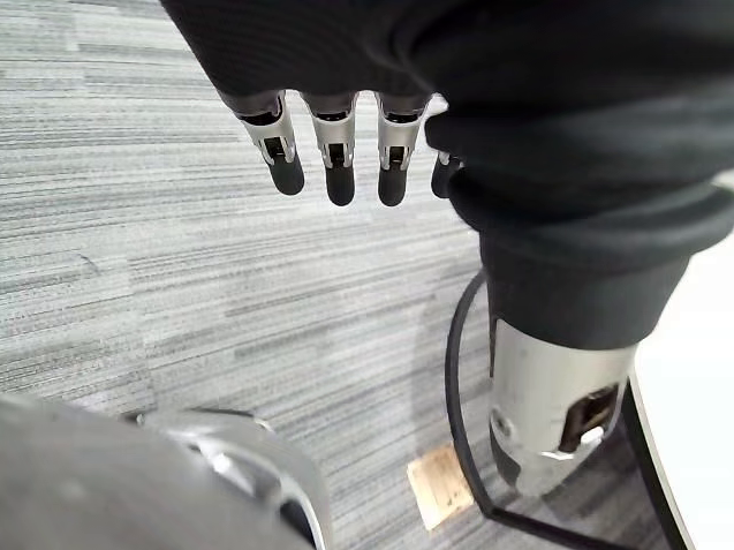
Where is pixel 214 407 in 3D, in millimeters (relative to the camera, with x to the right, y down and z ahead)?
(-224, 196, 516)

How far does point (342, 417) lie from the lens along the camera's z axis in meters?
0.58

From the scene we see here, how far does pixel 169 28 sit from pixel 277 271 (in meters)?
0.53

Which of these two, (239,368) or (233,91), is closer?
(233,91)

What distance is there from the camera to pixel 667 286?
62 millimetres

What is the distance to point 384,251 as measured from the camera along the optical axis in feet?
2.39

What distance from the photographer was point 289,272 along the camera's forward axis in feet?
2.05

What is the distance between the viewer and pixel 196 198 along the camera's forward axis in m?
0.60

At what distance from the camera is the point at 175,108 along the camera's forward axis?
0.65 metres

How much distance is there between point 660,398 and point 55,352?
0.73m

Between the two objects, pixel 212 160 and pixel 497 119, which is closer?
pixel 497 119

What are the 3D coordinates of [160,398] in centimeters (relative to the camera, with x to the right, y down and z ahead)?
(-29.1, 17.5, 49.6)

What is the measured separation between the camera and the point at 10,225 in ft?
1.65

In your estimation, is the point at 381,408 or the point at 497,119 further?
the point at 381,408

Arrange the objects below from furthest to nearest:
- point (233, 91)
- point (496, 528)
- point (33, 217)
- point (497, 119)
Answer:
1. point (496, 528)
2. point (33, 217)
3. point (233, 91)
4. point (497, 119)

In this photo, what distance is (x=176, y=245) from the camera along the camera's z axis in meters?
0.57

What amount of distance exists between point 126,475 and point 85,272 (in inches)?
17.40

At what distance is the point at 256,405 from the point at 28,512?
0.40 metres

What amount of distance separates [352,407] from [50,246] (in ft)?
1.68

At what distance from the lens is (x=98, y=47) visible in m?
0.63

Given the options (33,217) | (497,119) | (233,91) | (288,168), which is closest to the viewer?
(497,119)

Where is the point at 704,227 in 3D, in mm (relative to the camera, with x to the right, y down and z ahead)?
(53, -7, 53)

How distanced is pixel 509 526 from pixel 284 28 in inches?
28.29
